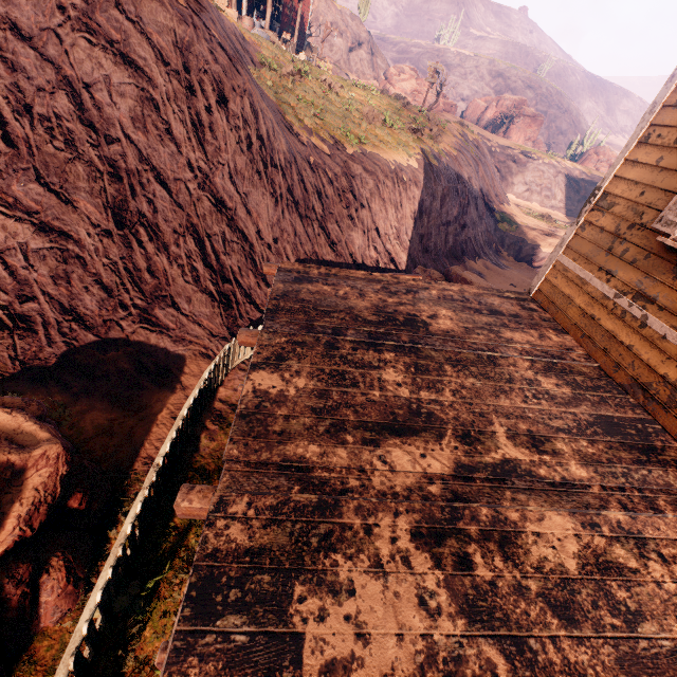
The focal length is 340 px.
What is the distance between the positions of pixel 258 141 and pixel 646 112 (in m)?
9.01

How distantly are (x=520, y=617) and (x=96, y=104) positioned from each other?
37.1 feet

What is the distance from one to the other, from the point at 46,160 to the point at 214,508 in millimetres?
9092

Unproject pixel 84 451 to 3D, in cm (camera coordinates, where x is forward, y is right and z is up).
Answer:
(595, -447, -198)

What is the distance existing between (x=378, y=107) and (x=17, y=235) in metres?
19.9

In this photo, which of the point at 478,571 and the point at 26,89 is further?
the point at 26,89

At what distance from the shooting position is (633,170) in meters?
4.57

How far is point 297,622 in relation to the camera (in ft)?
6.02

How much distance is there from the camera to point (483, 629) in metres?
1.93

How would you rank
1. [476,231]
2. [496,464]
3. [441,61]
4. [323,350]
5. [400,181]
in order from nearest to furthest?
[496,464] < [323,350] < [400,181] < [476,231] < [441,61]

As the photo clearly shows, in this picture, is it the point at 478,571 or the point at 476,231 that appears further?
the point at 476,231

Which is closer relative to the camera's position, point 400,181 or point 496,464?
point 496,464

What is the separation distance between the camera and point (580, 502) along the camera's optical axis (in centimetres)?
271

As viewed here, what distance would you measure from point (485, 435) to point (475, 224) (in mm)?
22779

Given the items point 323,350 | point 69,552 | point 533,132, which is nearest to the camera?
point 323,350

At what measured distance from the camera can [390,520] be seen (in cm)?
238

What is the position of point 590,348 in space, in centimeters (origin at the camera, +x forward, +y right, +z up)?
(465, 346, -14)

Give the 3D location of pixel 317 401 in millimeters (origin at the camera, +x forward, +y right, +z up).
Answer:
(3172, -193, -590)

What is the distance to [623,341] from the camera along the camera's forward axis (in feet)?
13.9

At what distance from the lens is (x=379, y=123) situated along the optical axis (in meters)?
16.9

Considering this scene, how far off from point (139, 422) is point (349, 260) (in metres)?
9.38

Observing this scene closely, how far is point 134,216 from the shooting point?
8.23 metres

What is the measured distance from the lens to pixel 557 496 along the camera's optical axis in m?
2.73
